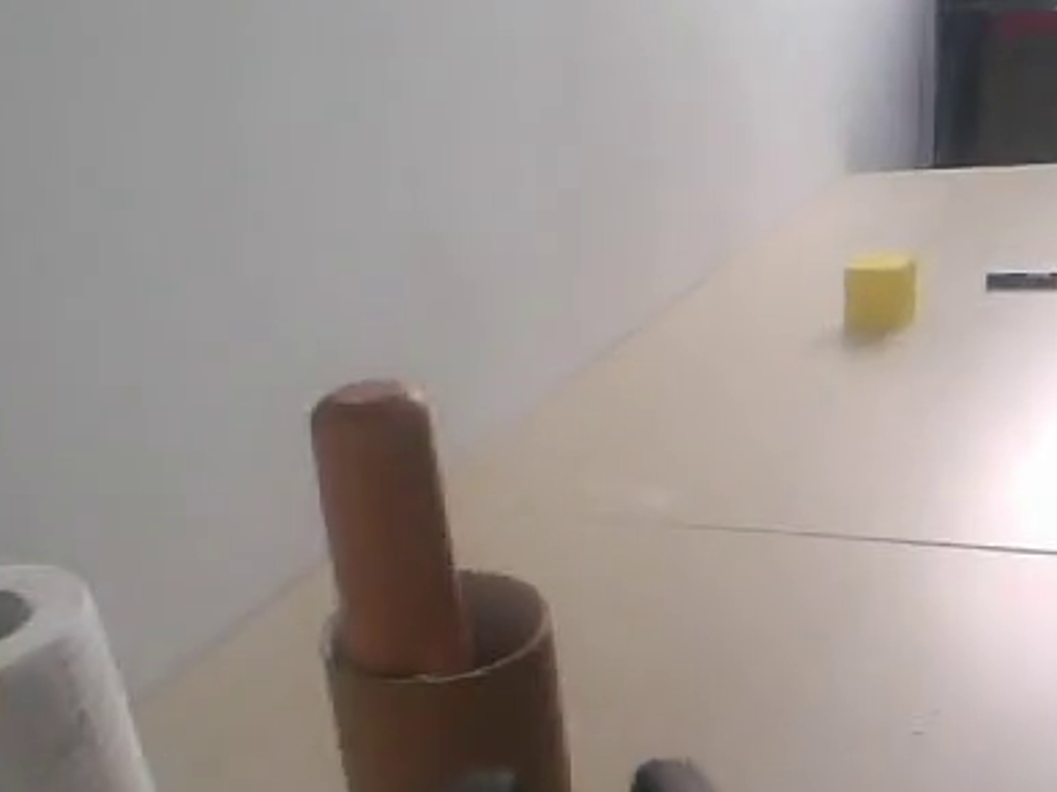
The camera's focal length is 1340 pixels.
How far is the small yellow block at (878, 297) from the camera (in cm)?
135.9
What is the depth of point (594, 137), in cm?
131.1
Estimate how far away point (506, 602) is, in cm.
29.2
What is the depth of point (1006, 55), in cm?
324.2
